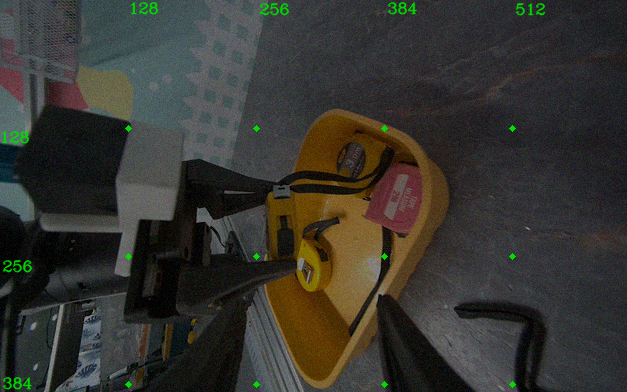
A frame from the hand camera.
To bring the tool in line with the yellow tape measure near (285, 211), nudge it left.
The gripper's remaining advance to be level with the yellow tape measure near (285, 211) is 8.1 centimeters.
